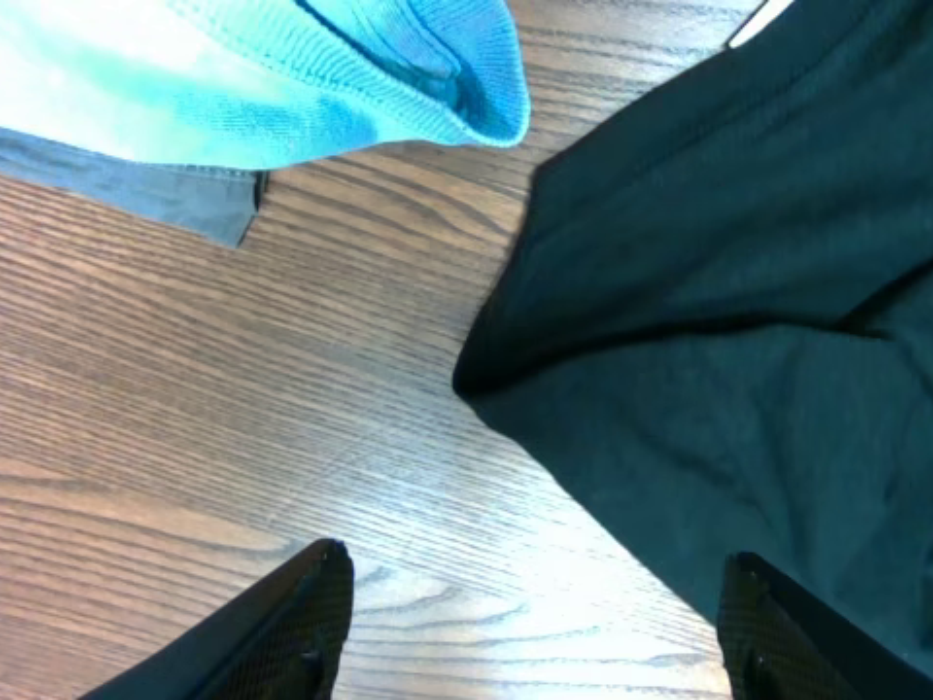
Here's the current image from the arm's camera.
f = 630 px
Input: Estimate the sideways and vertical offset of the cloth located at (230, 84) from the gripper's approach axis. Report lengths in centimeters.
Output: 5.9 cm left and 6.5 cm up
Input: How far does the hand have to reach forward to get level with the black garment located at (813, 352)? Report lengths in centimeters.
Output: Around 13.5 cm
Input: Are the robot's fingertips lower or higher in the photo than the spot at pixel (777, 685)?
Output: Higher
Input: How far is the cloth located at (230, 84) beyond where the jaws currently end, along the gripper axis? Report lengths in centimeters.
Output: Around 6.0 cm
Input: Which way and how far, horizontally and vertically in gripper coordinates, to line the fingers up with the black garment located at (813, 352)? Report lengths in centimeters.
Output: 9.9 cm right and 2.9 cm down
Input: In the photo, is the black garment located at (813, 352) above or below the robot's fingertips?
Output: Above
